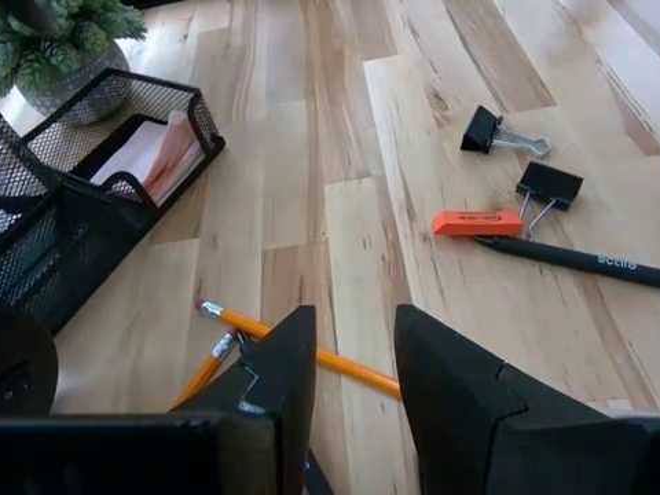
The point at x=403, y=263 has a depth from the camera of 27 cm.
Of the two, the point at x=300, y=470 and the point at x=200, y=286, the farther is the point at x=200, y=286.
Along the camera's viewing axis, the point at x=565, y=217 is 27 cm out.
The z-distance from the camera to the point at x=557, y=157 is 30 cm.
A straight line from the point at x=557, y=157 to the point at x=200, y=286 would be 25 cm long.
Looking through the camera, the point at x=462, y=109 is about 34 cm away.
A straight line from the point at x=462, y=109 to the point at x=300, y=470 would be 32 cm long.
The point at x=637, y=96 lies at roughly 32 cm from the camera.
